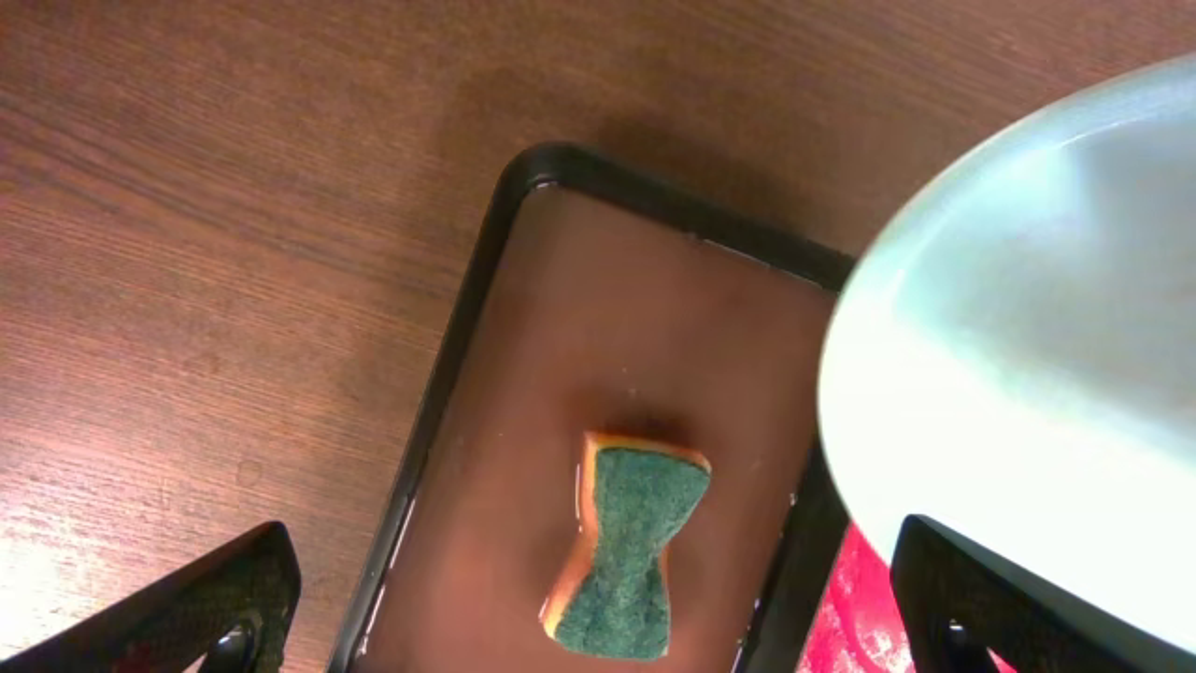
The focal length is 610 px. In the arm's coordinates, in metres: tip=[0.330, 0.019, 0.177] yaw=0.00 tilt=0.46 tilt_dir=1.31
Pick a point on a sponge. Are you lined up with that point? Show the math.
Sponge: at (641, 477)
Spot straight below the gripper: (546, 407)
Gap right in the picture ≈ 0.039 m
Gap up in the picture ≈ -0.026 m
Picture right, in the arm's axes = (cos(yaw), sin(yaw)) = (cos(0.00), sin(0.00)) = (1.000, 0.000)
Picture up, in the arm's axes = (-sin(yaw), cos(yaw)) = (0.000, 1.000)
Move = gap right * picture right + gap up * picture up = 0.039 * (1.000, 0.000) + (-0.026) * (0.000, 1.000) = (0.039, -0.026) m
Target = tip + move = (0.330, 0.019) + (0.039, -0.026) = (0.369, -0.007) m
Distance to move = sqrt(0.039^2 + (-0.026)^2) = 0.047 m
Lined up (within 0.02 m)? 0.047 >= 0.02, so no
